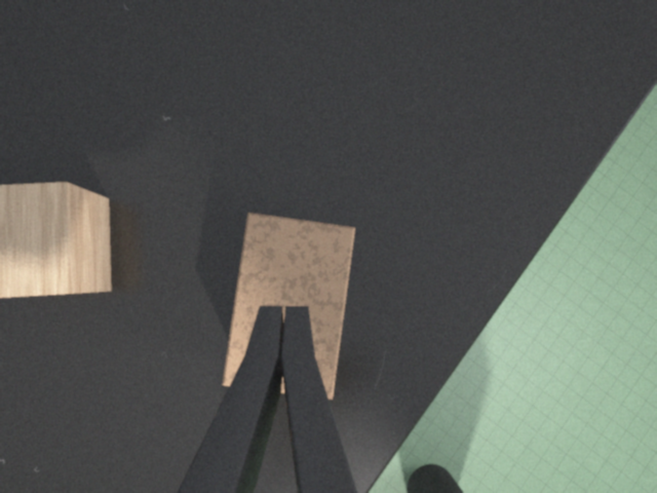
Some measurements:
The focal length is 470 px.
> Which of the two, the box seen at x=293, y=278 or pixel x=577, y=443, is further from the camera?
Pixel x=577, y=443.
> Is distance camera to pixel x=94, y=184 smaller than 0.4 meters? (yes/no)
Yes.
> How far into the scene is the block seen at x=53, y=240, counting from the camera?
0.181 meters.
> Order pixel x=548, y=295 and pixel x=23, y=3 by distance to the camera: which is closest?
Pixel x=23, y=3.
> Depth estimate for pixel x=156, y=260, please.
0.220 meters.
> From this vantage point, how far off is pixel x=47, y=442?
0.213 meters.
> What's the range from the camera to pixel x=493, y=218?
0.228 meters.
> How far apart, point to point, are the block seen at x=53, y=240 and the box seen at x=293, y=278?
0.093 meters.
